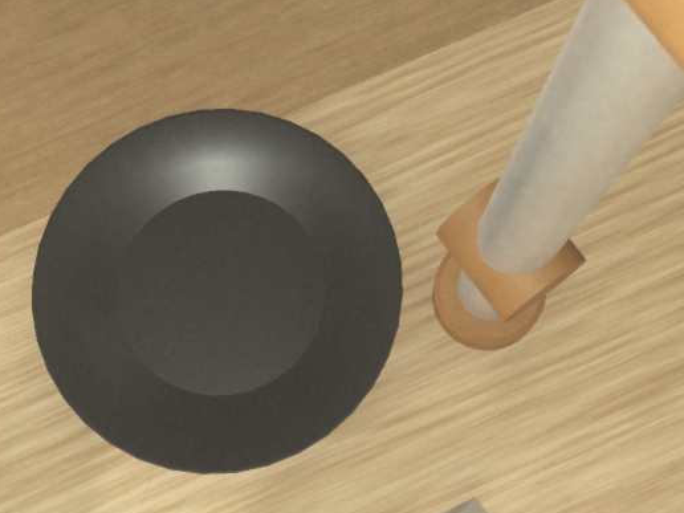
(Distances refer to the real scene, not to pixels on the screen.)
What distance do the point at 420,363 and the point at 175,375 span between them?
0.164 metres

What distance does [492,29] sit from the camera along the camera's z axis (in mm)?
769

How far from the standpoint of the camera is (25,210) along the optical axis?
1668 millimetres

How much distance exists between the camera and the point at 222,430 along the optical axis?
2.312 feet

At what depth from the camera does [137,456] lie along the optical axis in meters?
0.693

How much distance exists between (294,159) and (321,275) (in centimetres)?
8.1

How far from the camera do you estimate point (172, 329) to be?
72.9 centimetres

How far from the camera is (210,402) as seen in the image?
0.715 m

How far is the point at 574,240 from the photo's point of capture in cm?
73.4

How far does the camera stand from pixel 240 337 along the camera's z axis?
0.726 meters

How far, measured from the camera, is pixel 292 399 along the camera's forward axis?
0.709m

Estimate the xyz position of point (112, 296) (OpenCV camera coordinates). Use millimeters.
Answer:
(-156, 27, 735)

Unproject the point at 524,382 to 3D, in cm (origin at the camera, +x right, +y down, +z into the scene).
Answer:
(12.2, 8.4, 71.5)

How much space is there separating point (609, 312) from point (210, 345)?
27.0cm

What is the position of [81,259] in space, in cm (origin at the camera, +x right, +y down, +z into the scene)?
(-17.6, 0.2, 73.3)
